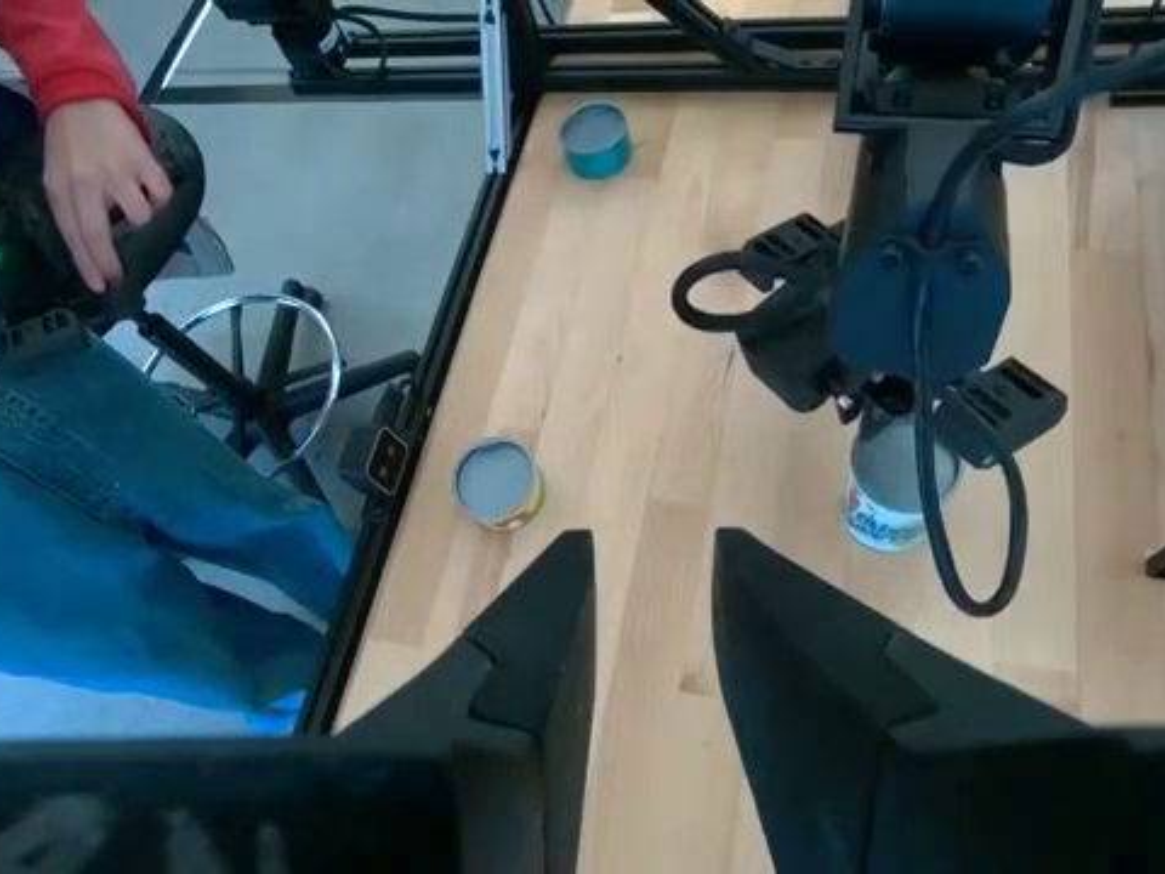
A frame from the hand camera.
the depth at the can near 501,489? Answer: 577 millimeters
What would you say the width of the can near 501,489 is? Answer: 59 millimeters
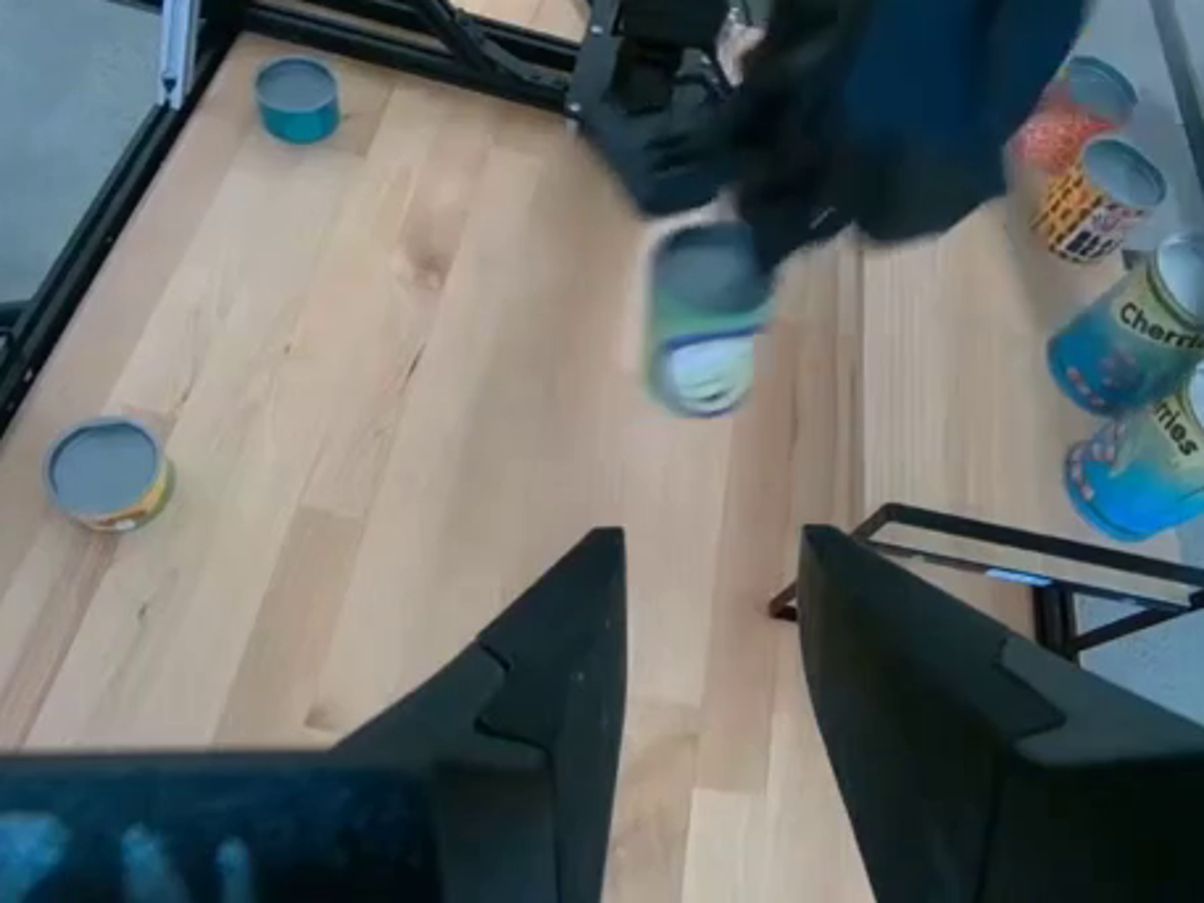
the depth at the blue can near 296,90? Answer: 673 millimeters
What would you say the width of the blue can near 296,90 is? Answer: 58 millimeters
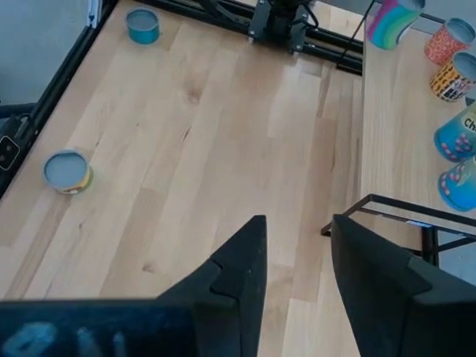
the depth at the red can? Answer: 550 millimeters
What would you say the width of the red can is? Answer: 49 millimeters
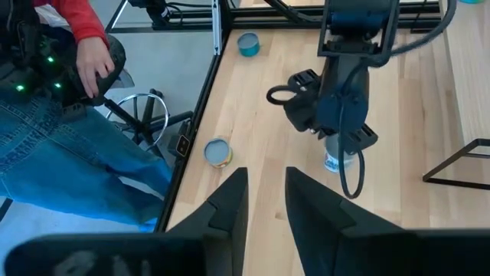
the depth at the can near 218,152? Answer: 579 millimeters
